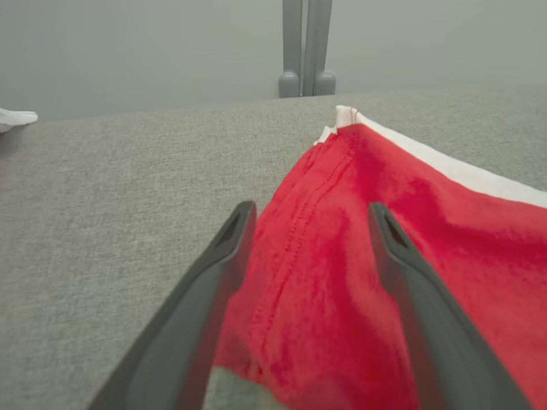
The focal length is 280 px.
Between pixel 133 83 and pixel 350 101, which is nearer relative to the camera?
pixel 350 101

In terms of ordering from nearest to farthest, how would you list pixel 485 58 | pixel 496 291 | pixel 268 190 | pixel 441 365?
pixel 441 365 → pixel 496 291 → pixel 268 190 → pixel 485 58

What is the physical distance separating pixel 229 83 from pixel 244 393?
50.4 cm

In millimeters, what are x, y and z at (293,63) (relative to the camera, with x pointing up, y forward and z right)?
(257, 493, 35)

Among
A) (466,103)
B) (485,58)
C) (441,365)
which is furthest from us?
(485,58)

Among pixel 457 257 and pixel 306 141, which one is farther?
pixel 306 141

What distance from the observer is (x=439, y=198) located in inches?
5.07

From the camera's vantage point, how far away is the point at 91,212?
0.157m

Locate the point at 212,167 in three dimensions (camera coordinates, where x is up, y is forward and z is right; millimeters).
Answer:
(23, 177, -37)

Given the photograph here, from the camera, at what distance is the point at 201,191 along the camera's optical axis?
6.47 inches

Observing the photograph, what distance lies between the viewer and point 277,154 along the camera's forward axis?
183 millimetres

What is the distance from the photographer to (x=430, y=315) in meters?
0.062

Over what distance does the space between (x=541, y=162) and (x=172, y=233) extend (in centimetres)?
24.3

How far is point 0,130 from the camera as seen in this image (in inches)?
8.32

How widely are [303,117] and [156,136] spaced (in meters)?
0.108

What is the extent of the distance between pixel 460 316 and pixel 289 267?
7.4 centimetres

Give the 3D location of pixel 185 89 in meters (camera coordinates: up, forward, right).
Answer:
(0.208, 0.509, -0.157)

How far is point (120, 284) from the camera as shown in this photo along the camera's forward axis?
130 millimetres

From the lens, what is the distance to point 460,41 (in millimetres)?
477

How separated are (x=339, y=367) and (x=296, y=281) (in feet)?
0.119

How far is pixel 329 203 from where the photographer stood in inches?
5.61

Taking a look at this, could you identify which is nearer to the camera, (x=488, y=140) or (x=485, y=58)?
(x=488, y=140)

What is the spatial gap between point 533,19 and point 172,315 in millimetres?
749
